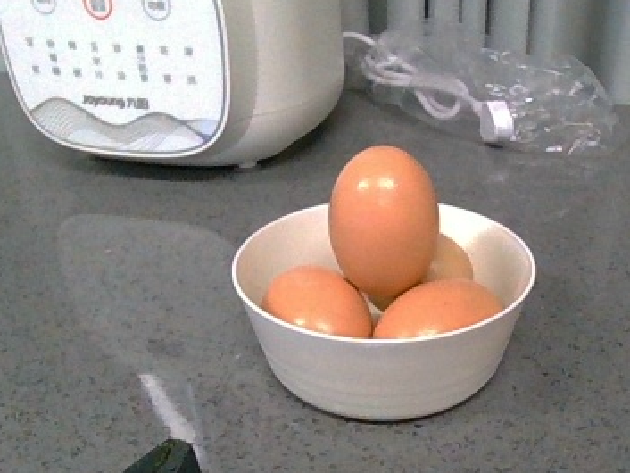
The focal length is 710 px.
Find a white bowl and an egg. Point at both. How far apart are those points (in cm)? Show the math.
White bowl: pixel (363, 379), depth ≈ 24.8 cm
Egg: pixel (306, 295), depth ≈ 27.0 cm
Offset across the image ≈ 3.8 cm
Depth offset = 27.0 − 24.8 = 2.2 cm
Straight-line distance = √(offset across the image² + depth offset²) = √(3.8² + 2.2²) = 4.4 cm
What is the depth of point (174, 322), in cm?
32.9
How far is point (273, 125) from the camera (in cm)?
47.0
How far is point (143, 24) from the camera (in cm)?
41.2
